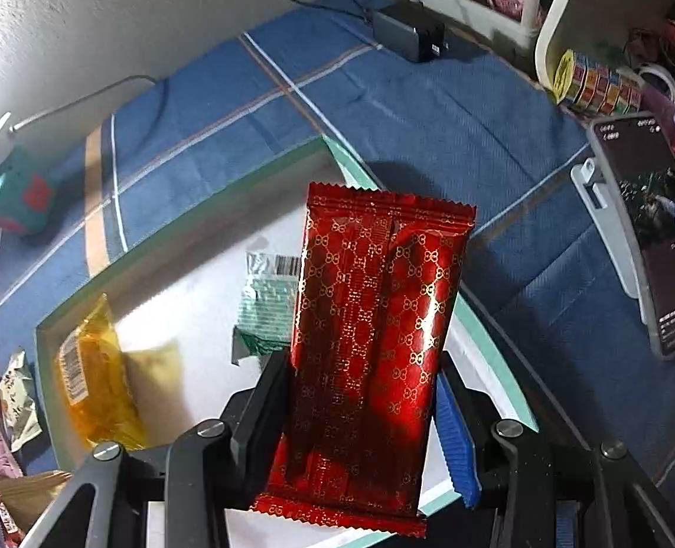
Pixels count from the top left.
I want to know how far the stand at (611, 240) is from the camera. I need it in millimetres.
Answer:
about 200 mm
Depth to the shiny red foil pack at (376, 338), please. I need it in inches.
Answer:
about 4.2 in
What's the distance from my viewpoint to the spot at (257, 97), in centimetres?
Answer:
about 31.9 cm
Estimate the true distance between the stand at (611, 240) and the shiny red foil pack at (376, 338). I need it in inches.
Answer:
about 8.1 in
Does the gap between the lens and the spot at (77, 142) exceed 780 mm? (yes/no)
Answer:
no
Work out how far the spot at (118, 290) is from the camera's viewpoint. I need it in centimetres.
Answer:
about 24.7 cm
